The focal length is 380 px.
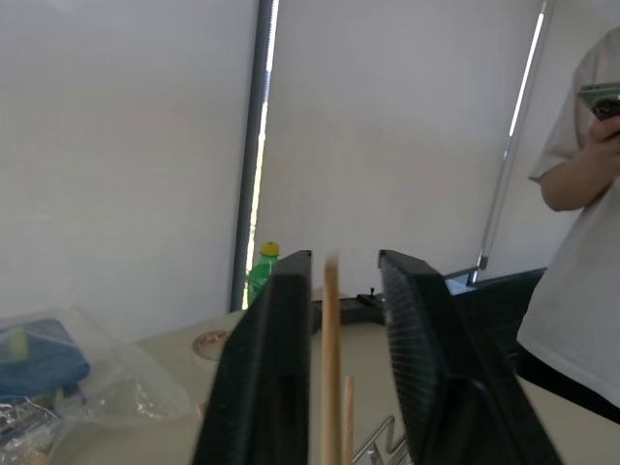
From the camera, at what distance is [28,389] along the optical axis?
0.36 metres

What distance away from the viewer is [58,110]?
2.090 ft

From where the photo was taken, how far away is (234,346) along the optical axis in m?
0.07

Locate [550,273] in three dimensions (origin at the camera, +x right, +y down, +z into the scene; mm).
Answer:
(530, 87, 837)

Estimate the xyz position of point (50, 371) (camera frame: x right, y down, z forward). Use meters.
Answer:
(-0.266, 0.141, 0.387)

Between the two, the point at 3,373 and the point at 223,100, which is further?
the point at 223,100

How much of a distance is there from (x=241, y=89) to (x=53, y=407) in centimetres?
69.8

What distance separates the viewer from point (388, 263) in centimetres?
9.1

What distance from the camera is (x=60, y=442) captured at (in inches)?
14.02

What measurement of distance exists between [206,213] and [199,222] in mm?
27

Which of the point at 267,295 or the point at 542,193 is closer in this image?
the point at 267,295

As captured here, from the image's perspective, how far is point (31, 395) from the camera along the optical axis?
1.174 ft

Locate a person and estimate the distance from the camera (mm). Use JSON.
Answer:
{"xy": [581, 243], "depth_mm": 785}

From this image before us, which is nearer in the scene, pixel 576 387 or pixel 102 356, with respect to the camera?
pixel 102 356

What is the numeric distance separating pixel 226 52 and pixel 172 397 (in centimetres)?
68.4

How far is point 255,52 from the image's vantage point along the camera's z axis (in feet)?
2.75

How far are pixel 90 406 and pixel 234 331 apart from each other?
410 millimetres

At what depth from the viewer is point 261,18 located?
2.683ft
